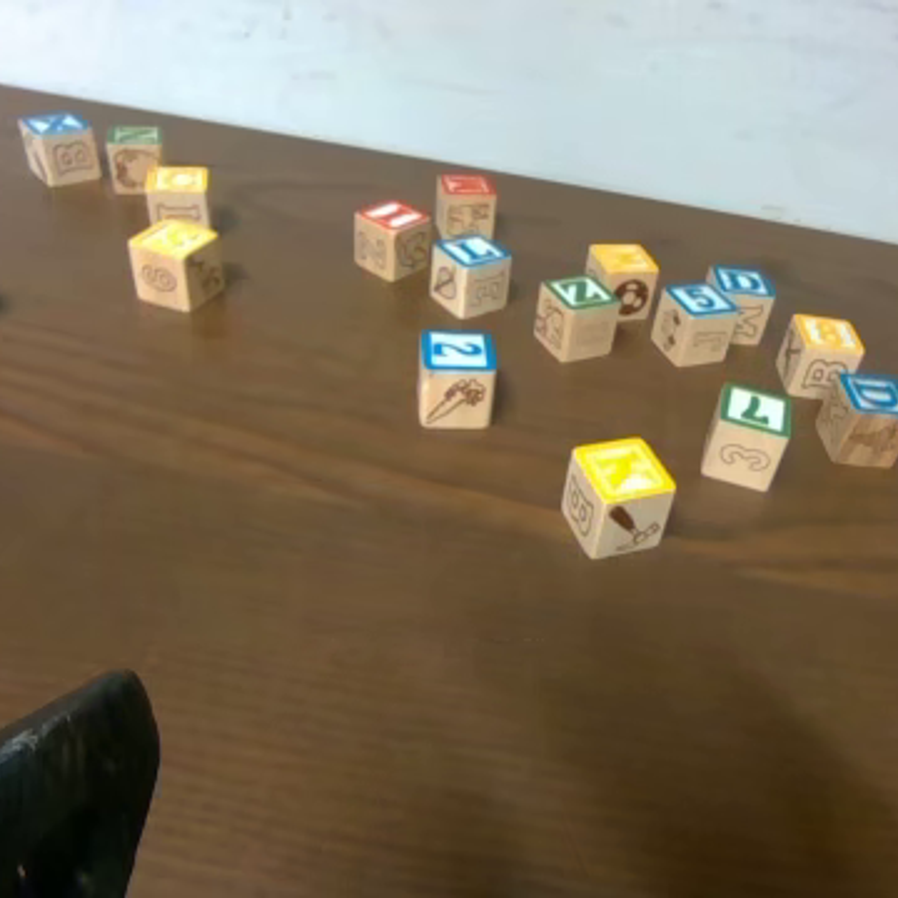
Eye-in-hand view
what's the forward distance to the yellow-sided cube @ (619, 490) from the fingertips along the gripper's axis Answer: 186 millimetres
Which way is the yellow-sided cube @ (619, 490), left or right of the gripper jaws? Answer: right
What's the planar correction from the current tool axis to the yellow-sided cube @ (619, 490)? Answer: right 22 millimetres; down 64 millimetres
